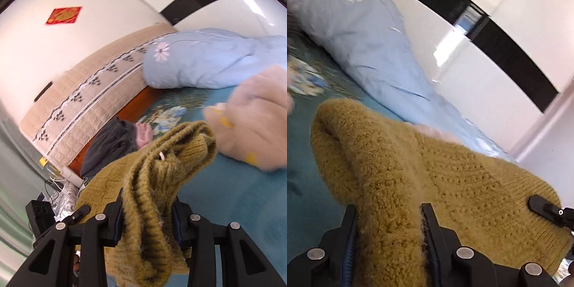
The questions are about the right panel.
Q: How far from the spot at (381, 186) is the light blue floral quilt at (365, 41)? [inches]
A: 29.4 in
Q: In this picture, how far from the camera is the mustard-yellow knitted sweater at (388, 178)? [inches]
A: 4.3 in
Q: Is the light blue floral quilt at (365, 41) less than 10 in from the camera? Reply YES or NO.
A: NO
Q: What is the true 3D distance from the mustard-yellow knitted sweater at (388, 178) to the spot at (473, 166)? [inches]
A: 5.1 in
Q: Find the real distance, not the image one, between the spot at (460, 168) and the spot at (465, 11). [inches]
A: 76.5 in
